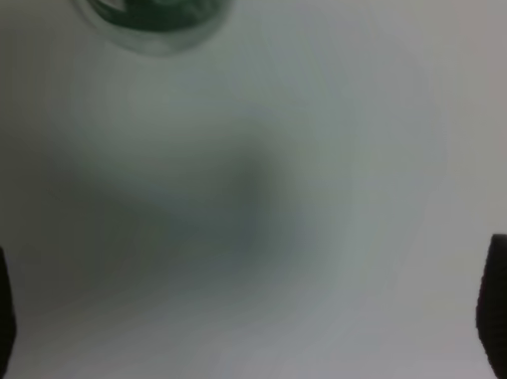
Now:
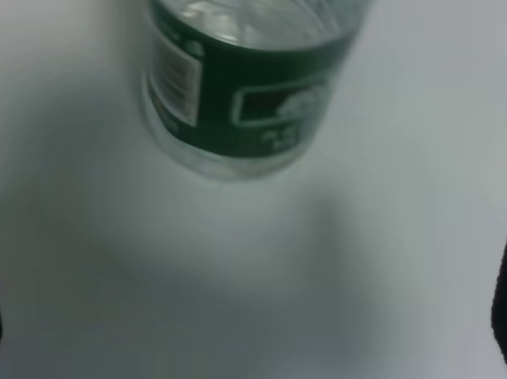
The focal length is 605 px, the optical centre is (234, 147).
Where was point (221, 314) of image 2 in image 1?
[181, 168]
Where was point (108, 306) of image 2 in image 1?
[84, 178]
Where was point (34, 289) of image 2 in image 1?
[18, 175]
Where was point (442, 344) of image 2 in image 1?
[365, 160]
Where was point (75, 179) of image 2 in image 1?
[30, 75]
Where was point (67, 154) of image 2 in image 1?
[17, 54]
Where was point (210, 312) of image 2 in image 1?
[172, 168]
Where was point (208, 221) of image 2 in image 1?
[157, 93]
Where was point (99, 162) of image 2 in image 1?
[48, 57]
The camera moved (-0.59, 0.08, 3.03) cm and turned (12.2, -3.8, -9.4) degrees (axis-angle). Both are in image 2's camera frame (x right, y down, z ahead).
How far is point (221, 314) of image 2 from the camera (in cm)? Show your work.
Same point in image 1: (181, 168)
Lens distortion: small
Corrected for the turn = (181, 168) rotated by (-12.2, 3.8, 9.4) degrees = (207, 293)
Parallax in y = 293 - 314 = -21 px
Pixels from centre = 293 - 147 = 146 px
Depth = (focal length * move down - pixels from centre * move ahead) / parallax = (605 * 0.08 - 146 * 3.03) / (-21) = (48.4 - 442.38) / (-21) = -393.98 / (-21) = 18.8 cm
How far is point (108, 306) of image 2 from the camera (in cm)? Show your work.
Same point in image 1: (84, 178)
Lens distortion: small
Corrected for the turn = (84, 178) rotated by (-12.2, 3.8, 9.4) degrees = (108, 286)
Parallax in y = 286 - 306 = -20 px
Pixels from centre = 286 - 147 = 139 px
Depth = (focal length * move down - pixels from centre * move ahead) / parallax = (605 * 0.08 - 139 * 3.03) / (-20) = (48.4 - 421.17) / (-20) = -372.77 / (-20) = 18.6 cm
